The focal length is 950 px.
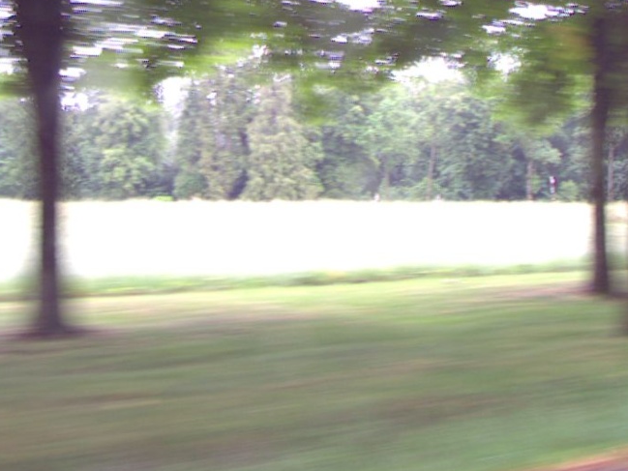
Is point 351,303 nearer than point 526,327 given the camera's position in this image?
No

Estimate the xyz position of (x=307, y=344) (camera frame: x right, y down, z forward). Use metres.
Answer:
(-0.09, 1.06, 9.81)

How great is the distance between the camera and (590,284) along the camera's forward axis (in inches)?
688

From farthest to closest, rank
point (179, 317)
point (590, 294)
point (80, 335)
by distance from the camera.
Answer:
point (590, 294) > point (179, 317) > point (80, 335)

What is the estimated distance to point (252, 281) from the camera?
19430 mm

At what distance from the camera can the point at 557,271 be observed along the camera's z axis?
21307 mm

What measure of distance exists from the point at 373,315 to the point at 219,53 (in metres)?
5.91

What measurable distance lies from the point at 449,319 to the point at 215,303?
14.0ft

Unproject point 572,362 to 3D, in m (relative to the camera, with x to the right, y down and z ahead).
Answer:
(2.31, 1.09, 9.07)

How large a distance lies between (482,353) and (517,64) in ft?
40.4

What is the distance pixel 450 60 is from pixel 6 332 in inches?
460

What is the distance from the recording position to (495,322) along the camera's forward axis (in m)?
12.0

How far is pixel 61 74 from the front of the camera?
38.5ft

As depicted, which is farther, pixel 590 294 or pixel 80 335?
pixel 590 294

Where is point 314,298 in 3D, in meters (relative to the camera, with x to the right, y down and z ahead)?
(-0.02, 0.99, 16.04)

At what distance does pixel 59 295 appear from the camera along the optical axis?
38.4 feet

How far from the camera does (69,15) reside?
1204cm

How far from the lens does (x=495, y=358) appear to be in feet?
30.3

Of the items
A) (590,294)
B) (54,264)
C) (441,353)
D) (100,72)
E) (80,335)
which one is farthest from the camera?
(590,294)

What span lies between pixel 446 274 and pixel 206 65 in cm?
737

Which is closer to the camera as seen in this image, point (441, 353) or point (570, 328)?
point (441, 353)

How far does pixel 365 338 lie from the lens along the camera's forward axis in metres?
10.2

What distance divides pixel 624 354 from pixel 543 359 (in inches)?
38.5
